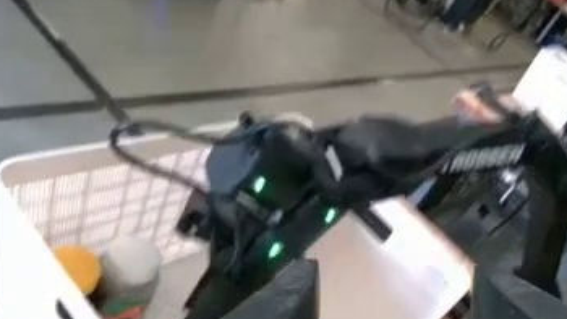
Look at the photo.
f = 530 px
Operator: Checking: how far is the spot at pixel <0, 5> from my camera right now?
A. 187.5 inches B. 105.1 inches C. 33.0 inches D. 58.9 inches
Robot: B
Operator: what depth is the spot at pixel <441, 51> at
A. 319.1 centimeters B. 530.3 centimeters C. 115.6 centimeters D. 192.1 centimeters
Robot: B
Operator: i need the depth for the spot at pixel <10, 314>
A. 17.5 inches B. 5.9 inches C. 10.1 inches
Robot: A
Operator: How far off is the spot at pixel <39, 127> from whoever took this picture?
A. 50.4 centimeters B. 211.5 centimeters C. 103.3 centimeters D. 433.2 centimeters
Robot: B
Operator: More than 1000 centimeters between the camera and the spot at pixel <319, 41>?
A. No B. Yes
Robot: A
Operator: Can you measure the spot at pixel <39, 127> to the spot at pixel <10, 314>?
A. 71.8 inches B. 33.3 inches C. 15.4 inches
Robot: A
